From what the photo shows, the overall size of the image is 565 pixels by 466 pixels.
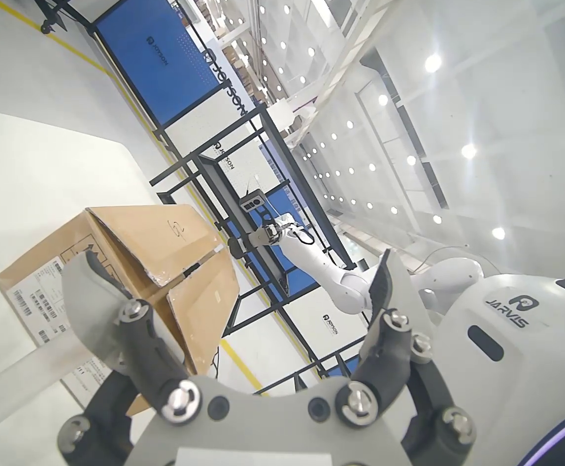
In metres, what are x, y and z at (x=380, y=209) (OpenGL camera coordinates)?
(2.612, 0.622, -6.421)

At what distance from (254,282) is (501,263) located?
4.88 metres

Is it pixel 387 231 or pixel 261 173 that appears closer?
pixel 261 173

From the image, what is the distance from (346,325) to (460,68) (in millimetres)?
4559

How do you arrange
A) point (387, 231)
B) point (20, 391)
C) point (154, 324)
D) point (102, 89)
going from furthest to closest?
1. point (387, 231)
2. point (102, 89)
3. point (20, 391)
4. point (154, 324)

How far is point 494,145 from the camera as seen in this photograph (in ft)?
13.35

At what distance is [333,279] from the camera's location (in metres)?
0.68

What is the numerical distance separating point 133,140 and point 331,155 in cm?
485.5

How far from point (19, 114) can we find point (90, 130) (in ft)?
2.00

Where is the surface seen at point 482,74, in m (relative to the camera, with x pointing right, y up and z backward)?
(3.283, 2.607, -3.814)

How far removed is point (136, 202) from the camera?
640 mm

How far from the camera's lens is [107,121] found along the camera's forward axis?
2.08 meters

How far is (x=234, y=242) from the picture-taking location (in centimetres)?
60.5

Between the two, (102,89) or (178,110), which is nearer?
(102,89)

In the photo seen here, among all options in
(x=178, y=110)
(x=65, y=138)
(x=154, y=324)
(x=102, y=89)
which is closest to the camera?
(x=154, y=324)

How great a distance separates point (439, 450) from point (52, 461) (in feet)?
1.18

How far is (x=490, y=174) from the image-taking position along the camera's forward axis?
4270 mm

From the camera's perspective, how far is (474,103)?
4007mm

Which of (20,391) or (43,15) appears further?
(43,15)

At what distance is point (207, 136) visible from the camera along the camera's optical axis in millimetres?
3036

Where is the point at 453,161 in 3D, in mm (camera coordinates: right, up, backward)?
(3339, 1397, -4669)

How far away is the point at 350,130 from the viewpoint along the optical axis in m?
5.90

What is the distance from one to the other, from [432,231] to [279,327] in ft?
14.60
